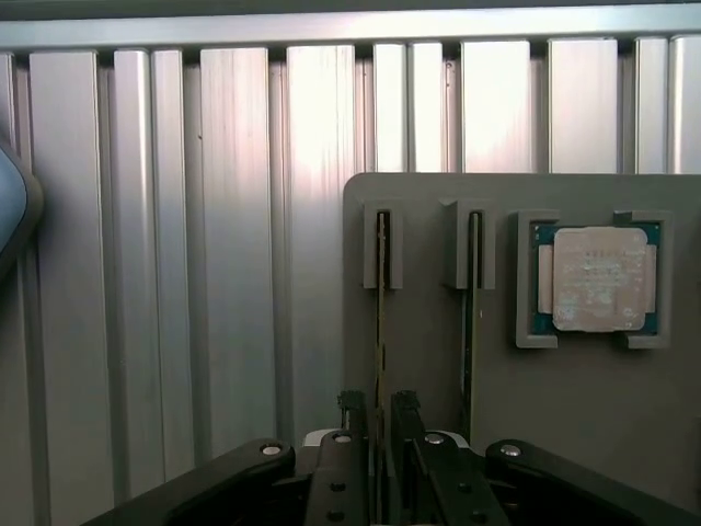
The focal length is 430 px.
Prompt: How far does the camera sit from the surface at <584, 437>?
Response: Looks like 0.192 meters.

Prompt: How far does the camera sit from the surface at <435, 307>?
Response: Looks like 0.191 meters.

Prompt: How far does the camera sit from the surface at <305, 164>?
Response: Looks like 0.198 meters.

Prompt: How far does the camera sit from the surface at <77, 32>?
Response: Looks like 0.198 meters.

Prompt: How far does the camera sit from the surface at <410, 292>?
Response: Looks like 0.192 meters.

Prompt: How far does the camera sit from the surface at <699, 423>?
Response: Looks like 0.191 meters.

